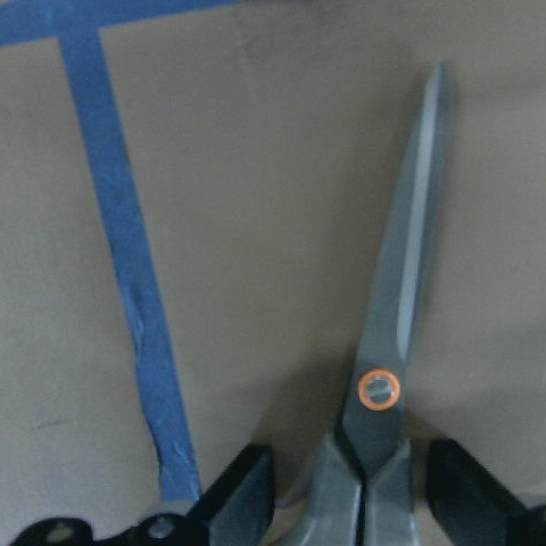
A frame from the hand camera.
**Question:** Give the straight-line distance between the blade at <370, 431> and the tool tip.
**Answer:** About 0.031 m

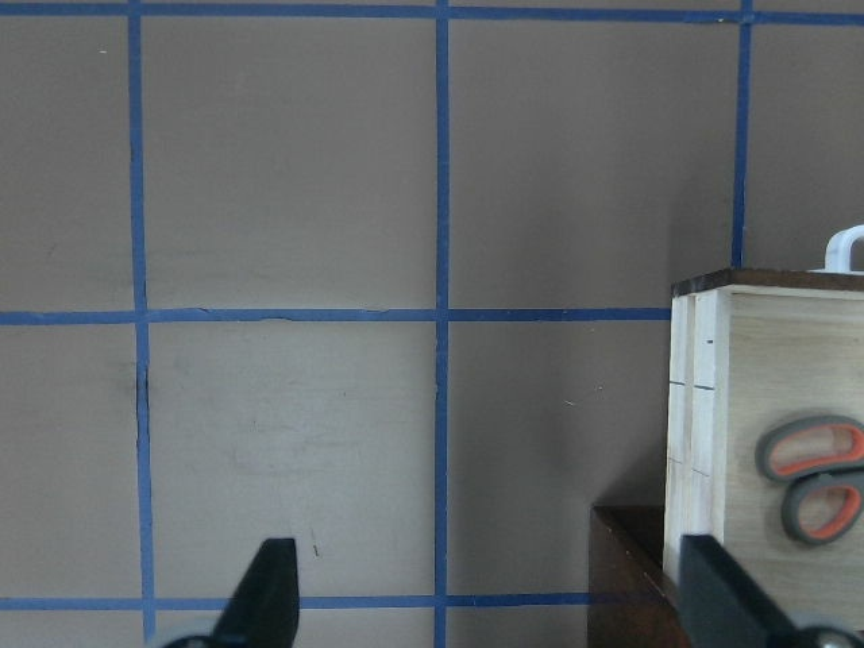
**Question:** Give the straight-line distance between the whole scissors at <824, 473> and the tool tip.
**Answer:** About 0.330 m

